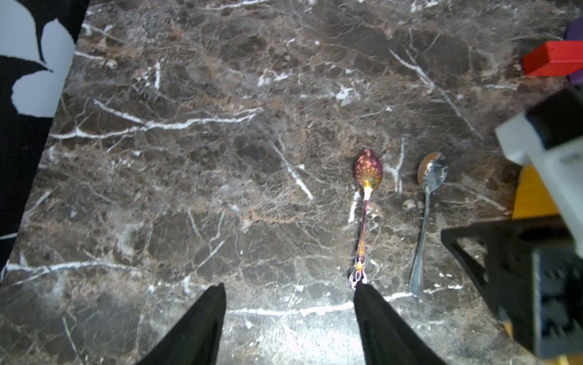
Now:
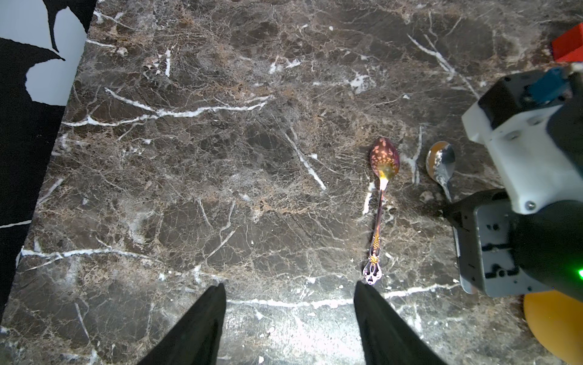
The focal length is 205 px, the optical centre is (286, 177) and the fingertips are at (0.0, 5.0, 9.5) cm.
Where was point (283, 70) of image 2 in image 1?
[271, 82]
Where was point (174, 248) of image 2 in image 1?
[164, 259]
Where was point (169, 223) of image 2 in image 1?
[158, 234]
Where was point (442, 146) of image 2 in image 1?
[433, 157]
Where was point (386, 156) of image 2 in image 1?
[370, 166]
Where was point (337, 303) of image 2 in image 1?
[325, 310]
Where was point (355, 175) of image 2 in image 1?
[341, 184]
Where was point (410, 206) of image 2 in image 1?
[393, 214]
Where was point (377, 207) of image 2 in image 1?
[362, 215]
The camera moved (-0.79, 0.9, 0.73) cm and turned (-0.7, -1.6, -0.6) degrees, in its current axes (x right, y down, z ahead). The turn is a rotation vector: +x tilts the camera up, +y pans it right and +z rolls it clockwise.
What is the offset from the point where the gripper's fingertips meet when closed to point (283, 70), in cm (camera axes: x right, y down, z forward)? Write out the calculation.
Match in image 1: (271, 82)
Lens distortion: small
Corrected for the turn = (271, 82) rotated by (0.7, 1.6, 0.6) degrees = (278, 79)
Disparity in y = 79 − 70 = 9 px, too small to triangulate
Estimated depth ≈ 28.1 cm
Right of the camera ≈ -0.4 cm
Down from the camera ≈ -13.8 cm
From the fingertips = (right, down, depth) − fingertips = (-0.4, -13.8, 28.1) − (0.0, 5.0, 9.5) = (-0.4, -18.8, 18.6) cm
Between the fingers? no
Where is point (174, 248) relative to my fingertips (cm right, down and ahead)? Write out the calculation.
Match in image 1: (164, 259)
Lens distortion: small
Corrected for the turn = (164, 259) rotated by (0.7, 1.6, 0.6) degrees = (171, 254)
Disparity in y = 254 − 248 = 6 px, too small to triangulate
Estimated depth ≈ 25.2 cm
Right of the camera ≈ -13.7 cm
Down from the camera ≈ 8.2 cm
From the fingertips = (right, down, depth) − fingertips = (-13.7, 8.2, 25.2) − (0.0, 5.0, 9.5) = (-13.7, 3.2, 15.7) cm
Between the fingers? no
